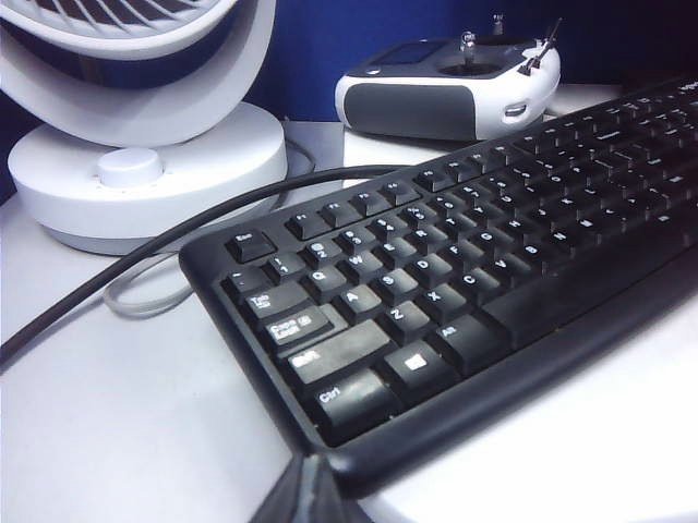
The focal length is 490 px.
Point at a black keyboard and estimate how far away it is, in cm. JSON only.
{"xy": [458, 263], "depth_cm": 21.7}
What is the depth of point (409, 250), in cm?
22.5
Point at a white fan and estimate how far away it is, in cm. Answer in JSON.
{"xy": [143, 163], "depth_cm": 32.7}
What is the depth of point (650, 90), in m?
0.393
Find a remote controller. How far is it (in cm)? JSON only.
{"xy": [447, 88], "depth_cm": 33.7}
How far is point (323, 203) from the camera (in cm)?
26.2
